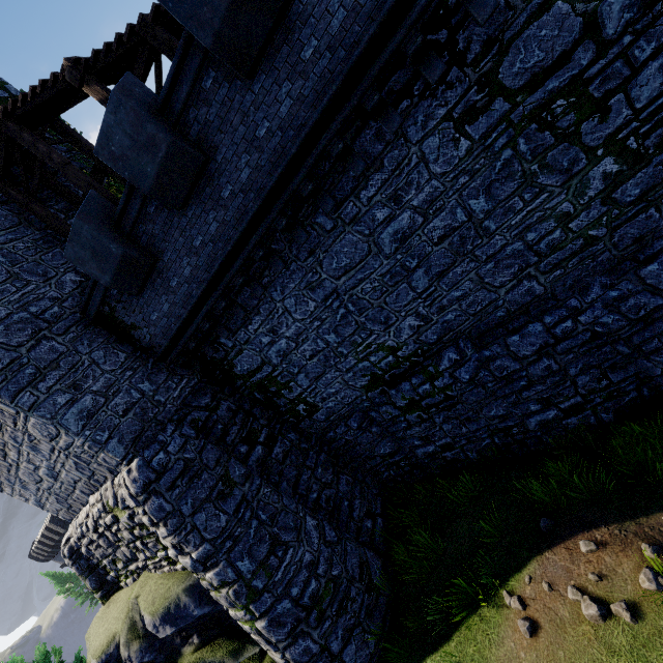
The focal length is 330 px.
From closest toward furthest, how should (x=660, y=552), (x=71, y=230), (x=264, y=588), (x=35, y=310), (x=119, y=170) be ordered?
1. (x=660, y=552)
2. (x=119, y=170)
3. (x=71, y=230)
4. (x=264, y=588)
5. (x=35, y=310)

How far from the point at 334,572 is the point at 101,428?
724cm

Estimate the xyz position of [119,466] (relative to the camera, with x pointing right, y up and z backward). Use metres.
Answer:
(-5.90, -3.76, -9.23)

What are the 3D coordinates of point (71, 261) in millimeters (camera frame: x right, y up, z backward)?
(-6434, 1734, -8219)

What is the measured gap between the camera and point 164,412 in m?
9.95

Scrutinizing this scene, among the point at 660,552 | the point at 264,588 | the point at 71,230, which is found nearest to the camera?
the point at 660,552

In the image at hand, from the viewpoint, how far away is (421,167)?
6793mm

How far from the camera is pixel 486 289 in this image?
810cm

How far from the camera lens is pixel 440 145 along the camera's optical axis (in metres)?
6.52

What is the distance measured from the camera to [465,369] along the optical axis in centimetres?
884

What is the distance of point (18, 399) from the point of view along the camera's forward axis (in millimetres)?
8125

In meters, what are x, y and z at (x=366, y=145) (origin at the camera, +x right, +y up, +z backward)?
(0.70, 3.77, -6.71)

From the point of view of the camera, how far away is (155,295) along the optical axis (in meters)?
9.09

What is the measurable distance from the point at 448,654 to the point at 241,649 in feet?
19.8

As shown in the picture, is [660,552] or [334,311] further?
[334,311]

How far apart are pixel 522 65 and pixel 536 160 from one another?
1597mm

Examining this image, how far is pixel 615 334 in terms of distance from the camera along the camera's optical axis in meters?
7.50

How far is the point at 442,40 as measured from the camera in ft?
18.5

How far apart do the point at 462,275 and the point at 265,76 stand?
18.9 feet

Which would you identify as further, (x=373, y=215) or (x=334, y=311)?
(x=334, y=311)

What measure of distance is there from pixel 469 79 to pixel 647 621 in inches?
362

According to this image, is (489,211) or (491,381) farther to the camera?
(491,381)

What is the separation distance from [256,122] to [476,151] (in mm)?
4295
